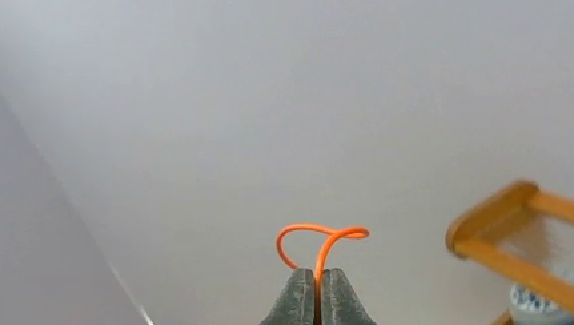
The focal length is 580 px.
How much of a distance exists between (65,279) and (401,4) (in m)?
0.697

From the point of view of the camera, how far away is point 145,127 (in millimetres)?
822

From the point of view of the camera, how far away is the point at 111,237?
98.7 centimetres

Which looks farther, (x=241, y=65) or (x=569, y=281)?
(x=241, y=65)

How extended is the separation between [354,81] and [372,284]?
0.292 metres

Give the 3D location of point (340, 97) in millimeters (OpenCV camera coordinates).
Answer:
(62, -72, 667)

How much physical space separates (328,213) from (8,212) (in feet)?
1.635

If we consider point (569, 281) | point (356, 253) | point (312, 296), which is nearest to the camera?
point (312, 296)

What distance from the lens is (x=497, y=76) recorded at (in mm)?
577

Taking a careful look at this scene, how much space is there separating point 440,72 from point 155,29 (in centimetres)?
35.2

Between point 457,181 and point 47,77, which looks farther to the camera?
point 47,77

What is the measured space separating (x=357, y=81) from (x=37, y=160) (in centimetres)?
57.5

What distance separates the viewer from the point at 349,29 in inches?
24.58

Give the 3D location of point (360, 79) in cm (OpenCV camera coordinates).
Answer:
(8.2, -9.0, 64.5)

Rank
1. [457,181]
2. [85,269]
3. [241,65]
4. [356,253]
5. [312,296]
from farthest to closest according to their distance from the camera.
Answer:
1. [85,269]
2. [356,253]
3. [241,65]
4. [457,181]
5. [312,296]

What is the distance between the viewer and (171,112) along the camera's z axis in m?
0.789

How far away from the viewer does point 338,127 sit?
0.685 m

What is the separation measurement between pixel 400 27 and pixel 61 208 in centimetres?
65.2

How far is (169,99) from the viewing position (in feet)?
2.559

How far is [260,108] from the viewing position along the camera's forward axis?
0.722 metres

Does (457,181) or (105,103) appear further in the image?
(105,103)

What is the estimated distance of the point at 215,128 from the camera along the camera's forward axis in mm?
770

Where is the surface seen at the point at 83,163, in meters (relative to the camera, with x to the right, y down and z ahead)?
(-0.314, 0.003, 0.920)
